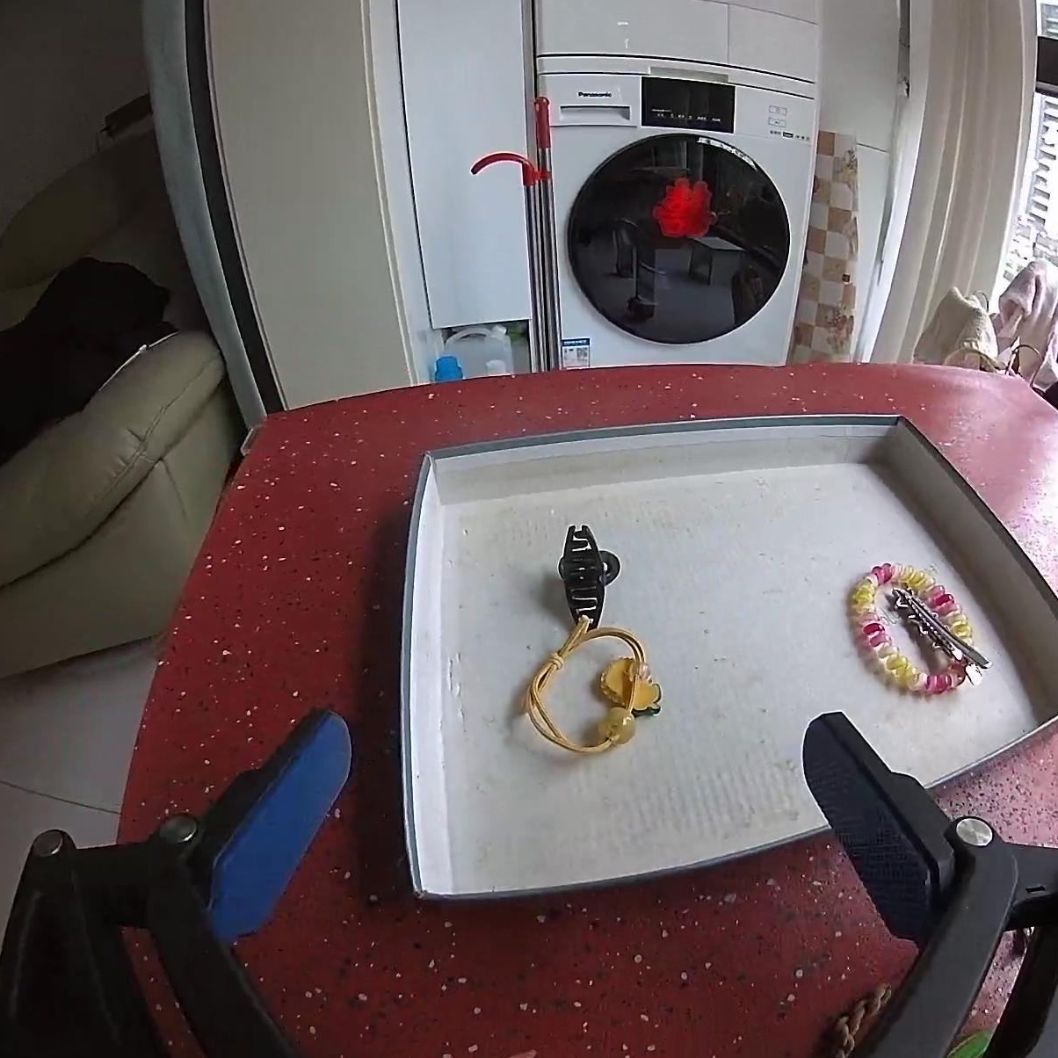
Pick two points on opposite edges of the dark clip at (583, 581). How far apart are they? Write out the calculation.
Physical span ≈ 3.2 cm
Endpoints: (572, 616), (596, 543)
Span in pixels = √((596 − 572)² + (616 − 543)²) = 77 px
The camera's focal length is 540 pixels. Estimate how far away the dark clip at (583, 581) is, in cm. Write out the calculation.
Depth = focal length × physical span / span in pixels = 540 × 3.2 / 77 = 22.4 cm
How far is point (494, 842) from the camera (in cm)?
16.9
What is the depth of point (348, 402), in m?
0.391
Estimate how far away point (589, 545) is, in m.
0.221
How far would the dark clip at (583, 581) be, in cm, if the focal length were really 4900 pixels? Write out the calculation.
Depth = focal length × physical span / span in pixels = 4900 × 3.2 / 77 = 203.6 cm
